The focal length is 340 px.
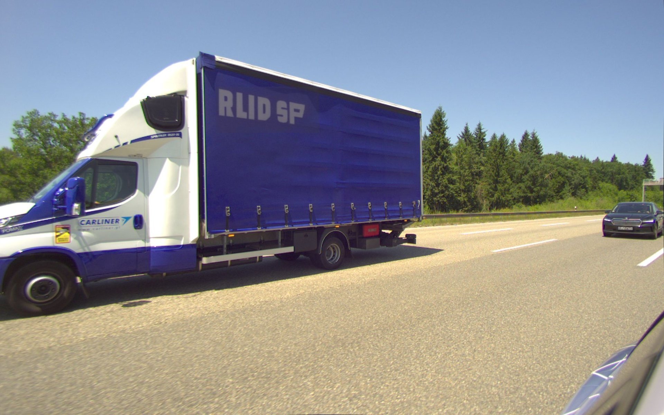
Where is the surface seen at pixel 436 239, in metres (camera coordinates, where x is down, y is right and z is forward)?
(1.44, 4.50, 14.17)

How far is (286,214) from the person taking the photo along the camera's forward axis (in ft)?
22.1

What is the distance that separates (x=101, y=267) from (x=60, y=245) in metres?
0.59

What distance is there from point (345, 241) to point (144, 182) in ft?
14.4

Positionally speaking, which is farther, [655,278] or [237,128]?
[655,278]

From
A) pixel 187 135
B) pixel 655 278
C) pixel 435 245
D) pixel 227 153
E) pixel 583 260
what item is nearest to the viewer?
pixel 187 135

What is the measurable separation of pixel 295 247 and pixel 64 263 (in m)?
3.70

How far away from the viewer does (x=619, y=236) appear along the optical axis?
50.8 feet

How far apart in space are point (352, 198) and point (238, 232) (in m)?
2.88

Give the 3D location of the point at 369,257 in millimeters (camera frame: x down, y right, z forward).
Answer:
(1427, 1152, 9384)

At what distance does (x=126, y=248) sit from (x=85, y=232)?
0.57 meters

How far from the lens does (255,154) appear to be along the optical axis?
6264mm

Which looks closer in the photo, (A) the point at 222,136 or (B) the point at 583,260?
(A) the point at 222,136

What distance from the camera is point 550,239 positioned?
1407 centimetres

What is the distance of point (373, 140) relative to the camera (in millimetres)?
8397

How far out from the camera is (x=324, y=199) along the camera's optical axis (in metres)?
7.38

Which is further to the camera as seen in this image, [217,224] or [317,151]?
[317,151]

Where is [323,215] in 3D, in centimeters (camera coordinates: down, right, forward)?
(24, -9, 735)

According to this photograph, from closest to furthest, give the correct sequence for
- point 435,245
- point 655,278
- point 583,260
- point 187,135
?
1. point 187,135
2. point 655,278
3. point 583,260
4. point 435,245

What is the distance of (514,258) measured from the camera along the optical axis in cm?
946

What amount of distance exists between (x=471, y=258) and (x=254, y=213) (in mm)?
6248

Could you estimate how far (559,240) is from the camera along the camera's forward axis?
1395 centimetres

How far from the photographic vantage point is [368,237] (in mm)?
9400
